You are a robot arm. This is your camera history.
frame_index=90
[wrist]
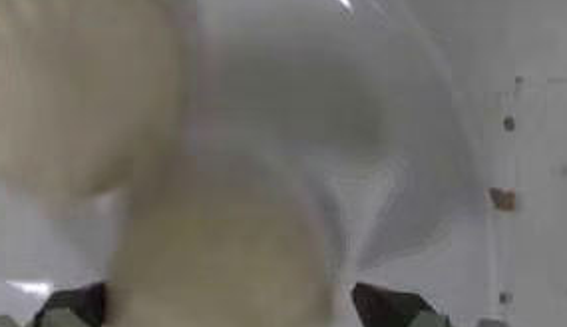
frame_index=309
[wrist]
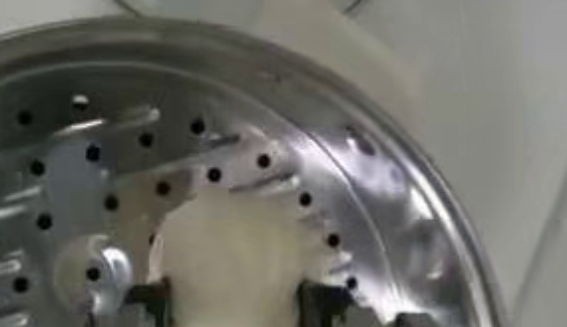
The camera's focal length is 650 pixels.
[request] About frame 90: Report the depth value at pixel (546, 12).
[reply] That's 264 mm.
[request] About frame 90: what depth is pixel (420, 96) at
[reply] I'd estimate 241 mm.
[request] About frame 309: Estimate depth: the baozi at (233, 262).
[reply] It's roughly 229 mm from the lens.
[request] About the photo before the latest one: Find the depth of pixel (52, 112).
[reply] 207 mm from the camera.
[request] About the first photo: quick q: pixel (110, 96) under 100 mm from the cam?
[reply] No
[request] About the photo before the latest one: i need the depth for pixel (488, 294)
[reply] Estimated at 255 mm.
